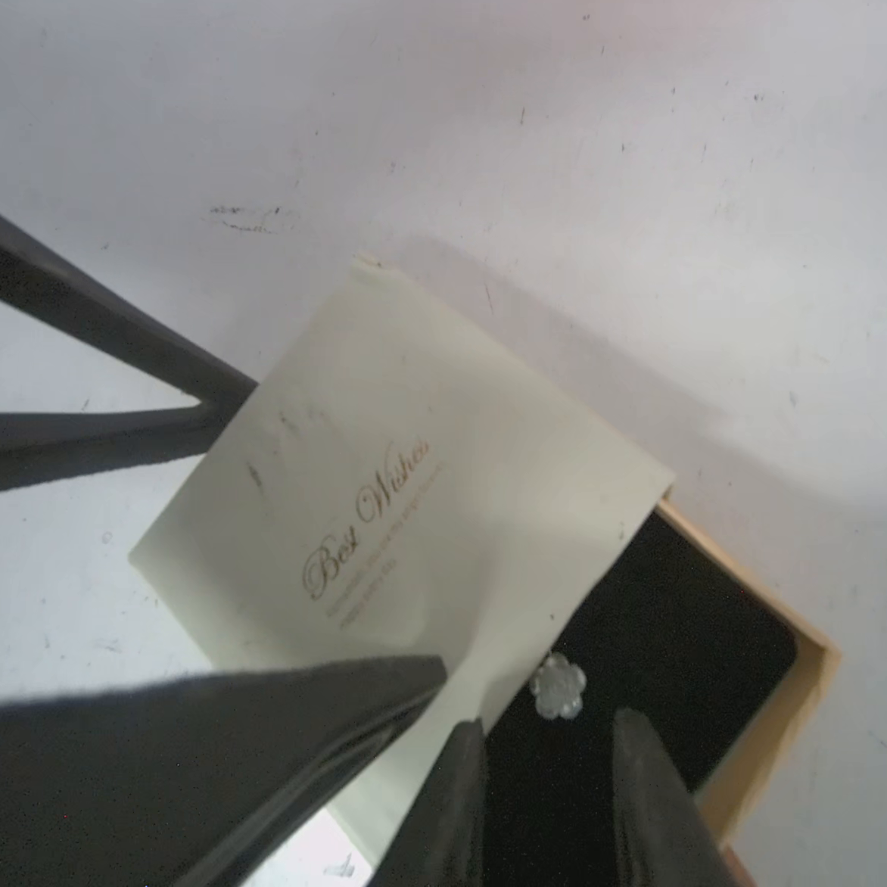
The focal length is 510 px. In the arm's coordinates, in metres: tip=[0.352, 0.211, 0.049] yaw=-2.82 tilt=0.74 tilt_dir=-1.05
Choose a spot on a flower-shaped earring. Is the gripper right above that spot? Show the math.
Flower-shaped earring: at (559, 687)
Where the gripper would land: (535, 705)
Error right in the image ≈ 0.006 m
Error up in the image ≈ 0.004 m
Image right, in the arm's axes = (cos(yaw), sin(yaw)) = (cos(-2.82), sin(-2.82)) = (-0.949, -0.316)
Image up, in the arm's axes = (-sin(yaw), cos(yaw)) = (0.316, -0.949)
Move = error right × image right + error up × image up = 0.006 × (-0.949, -0.316) + 0.004 × (0.316, -0.949) = (-0.004, -0.006) m
Goal = tip + move = (0.352, 0.211) + (-0.004, -0.006) = (0.348, 0.205) m
Length of the move = √((-0.004)² + (-0.006)²) = 0.007 m
Lined up (within 0.02 m)? 0.007 < 0.02, so yes
